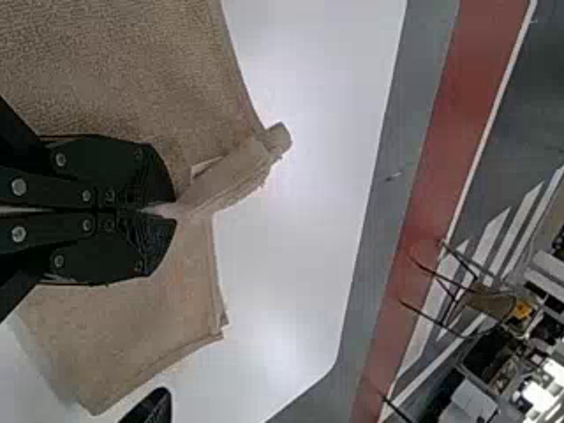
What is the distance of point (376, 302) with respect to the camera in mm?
3100

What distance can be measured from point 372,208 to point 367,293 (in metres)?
0.890

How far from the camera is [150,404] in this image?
1.095 feet

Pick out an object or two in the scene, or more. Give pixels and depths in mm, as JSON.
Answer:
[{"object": "towel", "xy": [230, 180], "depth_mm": 351}]

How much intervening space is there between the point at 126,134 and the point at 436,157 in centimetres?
250.1

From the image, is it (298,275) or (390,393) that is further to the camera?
(390,393)

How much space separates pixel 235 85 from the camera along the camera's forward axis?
1.057 ft

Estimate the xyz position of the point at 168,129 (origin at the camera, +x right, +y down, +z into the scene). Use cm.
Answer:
(-8.9, -6.5, 30.7)

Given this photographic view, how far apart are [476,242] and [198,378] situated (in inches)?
172.57

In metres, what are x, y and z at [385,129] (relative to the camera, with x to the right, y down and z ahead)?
(0.534, -0.423, 1.940)

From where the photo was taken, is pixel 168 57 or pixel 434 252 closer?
pixel 168 57

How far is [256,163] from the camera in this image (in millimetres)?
359

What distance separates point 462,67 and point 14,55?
7.797ft

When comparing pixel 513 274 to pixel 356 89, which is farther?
pixel 513 274

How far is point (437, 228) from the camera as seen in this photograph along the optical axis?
318.5 centimetres

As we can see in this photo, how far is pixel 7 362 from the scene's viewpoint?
0.318 meters

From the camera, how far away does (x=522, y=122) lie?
3270mm

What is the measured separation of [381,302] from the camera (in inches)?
125.29
